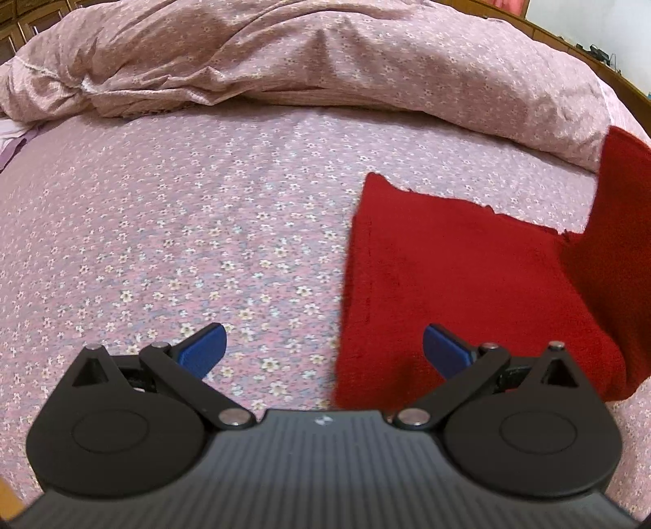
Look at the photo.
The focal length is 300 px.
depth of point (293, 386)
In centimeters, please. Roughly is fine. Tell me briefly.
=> I'd estimate 20 cm.
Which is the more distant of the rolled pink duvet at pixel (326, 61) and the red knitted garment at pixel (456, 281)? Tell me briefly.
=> Probably the rolled pink duvet.
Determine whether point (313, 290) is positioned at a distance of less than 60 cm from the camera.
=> yep
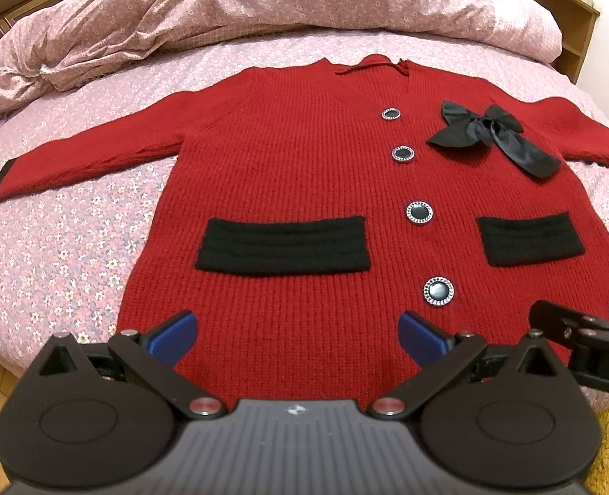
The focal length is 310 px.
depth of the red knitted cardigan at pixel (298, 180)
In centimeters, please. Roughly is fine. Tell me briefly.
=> I'd estimate 26 cm.
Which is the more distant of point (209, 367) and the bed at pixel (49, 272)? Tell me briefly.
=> Probably the bed at pixel (49, 272).
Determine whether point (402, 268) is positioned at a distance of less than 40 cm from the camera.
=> yep
